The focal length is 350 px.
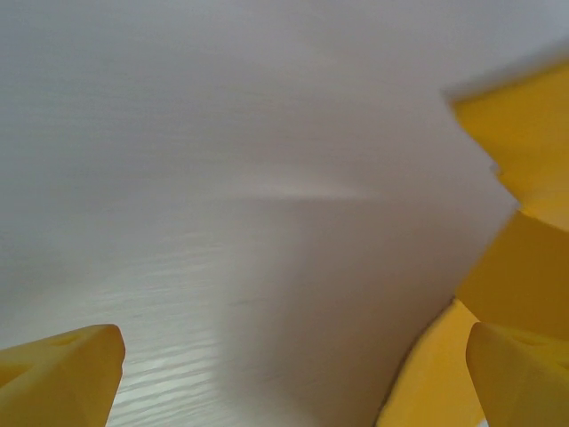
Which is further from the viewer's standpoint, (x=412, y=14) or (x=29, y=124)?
(x=412, y=14)

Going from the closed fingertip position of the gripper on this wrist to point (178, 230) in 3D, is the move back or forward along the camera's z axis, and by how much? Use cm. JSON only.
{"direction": "forward", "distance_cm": 3.3}

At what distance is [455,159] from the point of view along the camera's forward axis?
0.210m

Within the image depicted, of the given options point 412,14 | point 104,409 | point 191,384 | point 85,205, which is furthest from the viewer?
point 412,14

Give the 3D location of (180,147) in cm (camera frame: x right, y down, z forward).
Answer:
(-3.6, -2.4, 12.5)

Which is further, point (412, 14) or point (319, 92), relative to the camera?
point (412, 14)

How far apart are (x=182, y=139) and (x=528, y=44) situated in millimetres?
258

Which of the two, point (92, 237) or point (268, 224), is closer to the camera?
point (92, 237)

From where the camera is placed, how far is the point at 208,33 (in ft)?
0.415

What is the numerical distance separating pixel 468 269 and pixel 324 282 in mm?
121

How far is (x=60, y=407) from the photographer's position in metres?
0.070

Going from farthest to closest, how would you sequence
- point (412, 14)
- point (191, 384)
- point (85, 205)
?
point (412, 14) → point (191, 384) → point (85, 205)

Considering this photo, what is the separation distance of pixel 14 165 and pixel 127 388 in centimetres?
8.2

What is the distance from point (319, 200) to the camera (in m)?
0.158

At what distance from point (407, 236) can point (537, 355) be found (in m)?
0.124

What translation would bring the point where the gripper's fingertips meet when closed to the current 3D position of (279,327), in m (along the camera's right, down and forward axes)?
(-0.003, 0.016, 0.060)

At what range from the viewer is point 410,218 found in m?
0.192

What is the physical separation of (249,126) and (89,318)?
8.9 cm

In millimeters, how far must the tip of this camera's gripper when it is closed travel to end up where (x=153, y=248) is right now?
60

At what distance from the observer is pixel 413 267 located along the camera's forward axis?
0.197 metres

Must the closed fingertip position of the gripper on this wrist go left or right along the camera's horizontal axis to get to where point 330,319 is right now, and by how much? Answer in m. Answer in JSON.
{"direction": "right", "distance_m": 0.022}

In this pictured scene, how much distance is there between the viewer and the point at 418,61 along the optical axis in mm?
185

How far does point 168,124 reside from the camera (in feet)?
0.399

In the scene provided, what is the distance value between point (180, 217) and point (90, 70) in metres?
0.055

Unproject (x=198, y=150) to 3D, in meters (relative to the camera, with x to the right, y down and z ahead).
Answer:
(-0.030, -0.023, 0.128)

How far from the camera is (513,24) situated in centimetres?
23.2

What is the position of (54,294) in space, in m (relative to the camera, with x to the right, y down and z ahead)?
(-0.071, 0.025, 0.108)
